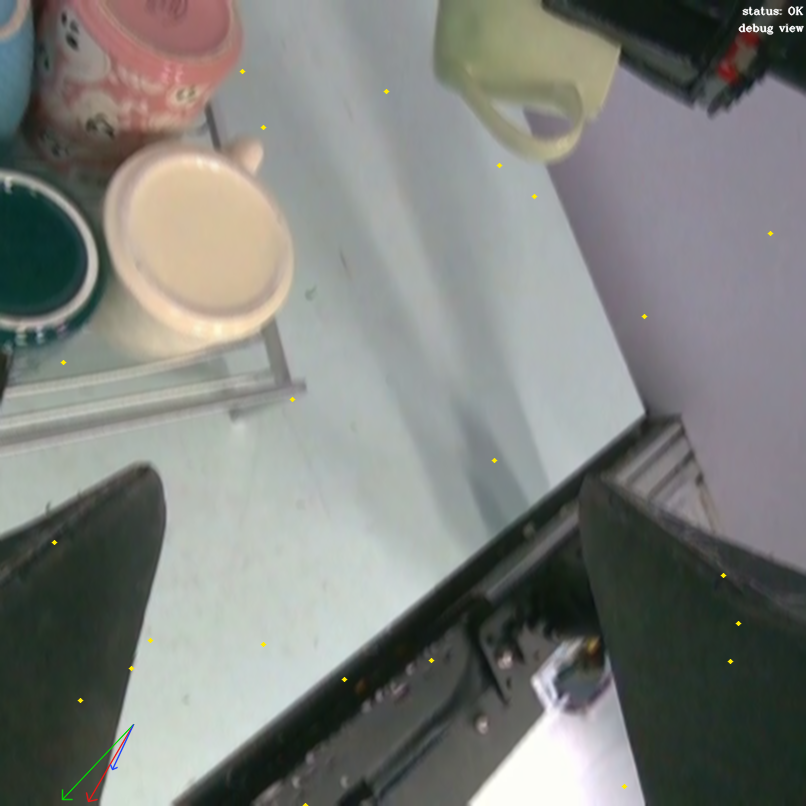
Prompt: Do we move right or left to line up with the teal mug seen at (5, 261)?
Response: Left

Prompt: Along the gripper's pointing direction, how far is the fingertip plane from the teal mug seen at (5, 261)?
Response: 157 millimetres

